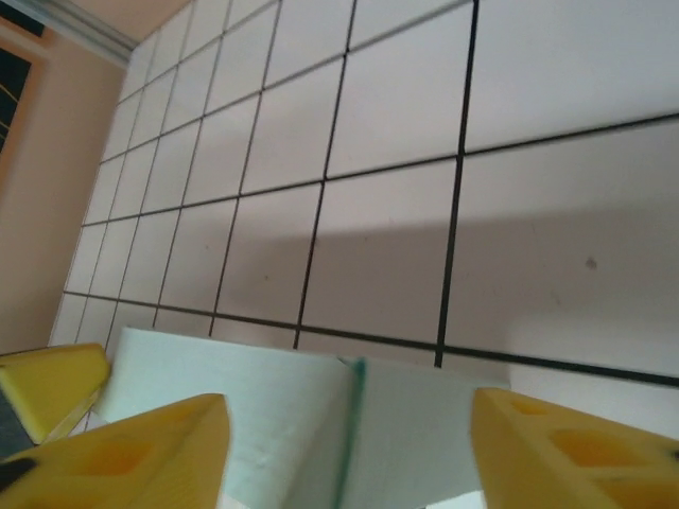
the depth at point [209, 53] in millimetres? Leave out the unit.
468
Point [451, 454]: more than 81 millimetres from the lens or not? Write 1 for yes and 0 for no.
1
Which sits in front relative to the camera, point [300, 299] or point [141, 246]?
point [300, 299]
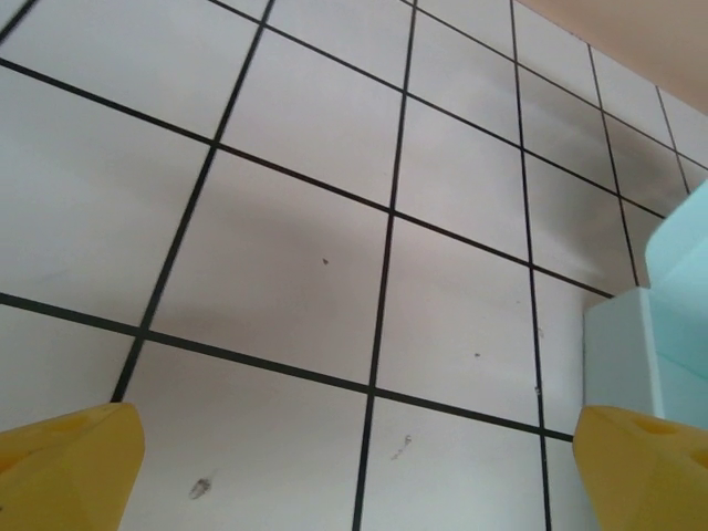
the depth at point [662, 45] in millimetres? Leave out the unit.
469
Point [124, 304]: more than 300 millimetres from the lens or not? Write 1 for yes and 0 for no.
0
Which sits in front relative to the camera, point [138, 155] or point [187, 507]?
point [187, 507]
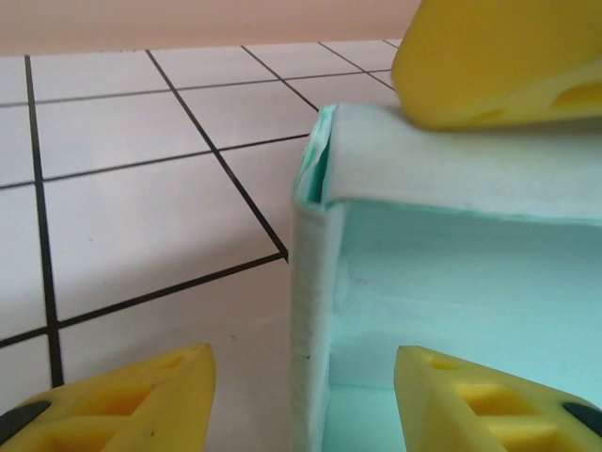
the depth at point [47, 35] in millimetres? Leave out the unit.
343
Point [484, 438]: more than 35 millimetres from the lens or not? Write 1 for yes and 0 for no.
1
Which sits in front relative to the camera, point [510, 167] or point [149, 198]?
point [510, 167]
